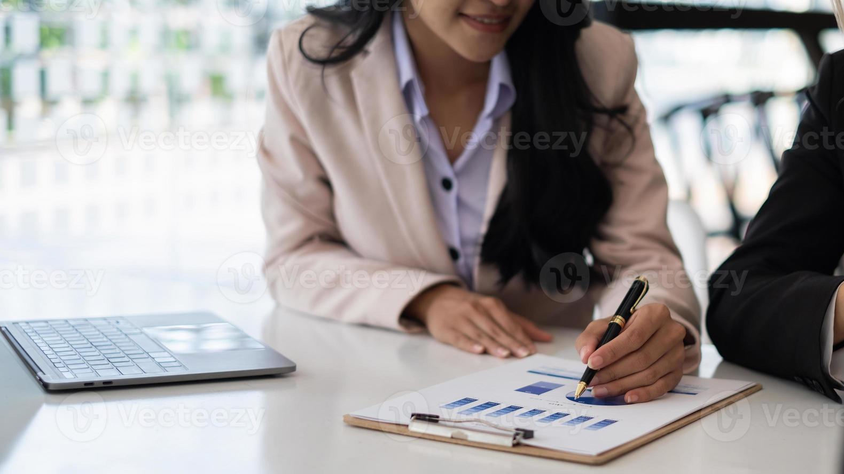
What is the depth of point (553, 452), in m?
0.863
